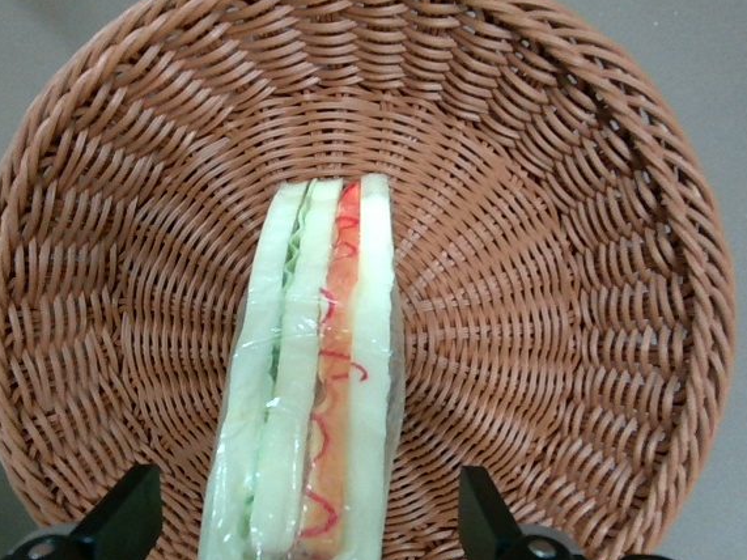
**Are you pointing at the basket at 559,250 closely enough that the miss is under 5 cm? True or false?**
False

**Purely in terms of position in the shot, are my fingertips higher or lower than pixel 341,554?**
Higher

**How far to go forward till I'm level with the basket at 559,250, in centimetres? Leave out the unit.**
7.2

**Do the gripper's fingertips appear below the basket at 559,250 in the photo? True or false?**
True

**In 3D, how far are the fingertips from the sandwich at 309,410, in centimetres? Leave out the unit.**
2.9

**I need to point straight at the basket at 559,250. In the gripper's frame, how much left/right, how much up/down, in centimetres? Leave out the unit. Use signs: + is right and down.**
[10.4, -6.8]

